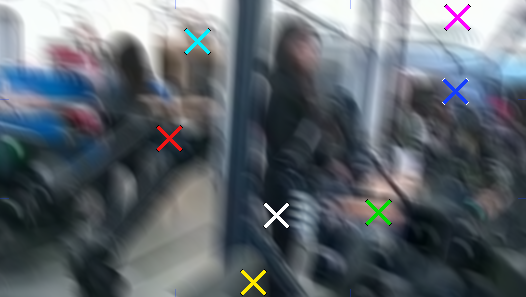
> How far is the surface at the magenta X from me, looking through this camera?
15.0 ft.
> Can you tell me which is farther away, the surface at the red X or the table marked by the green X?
The table marked by the green X.
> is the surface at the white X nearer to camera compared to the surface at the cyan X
Yep.
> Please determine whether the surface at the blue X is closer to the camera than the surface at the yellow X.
Nope.
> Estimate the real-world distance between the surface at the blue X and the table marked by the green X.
5.2 ft.
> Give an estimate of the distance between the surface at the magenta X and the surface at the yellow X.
16.4 ft.
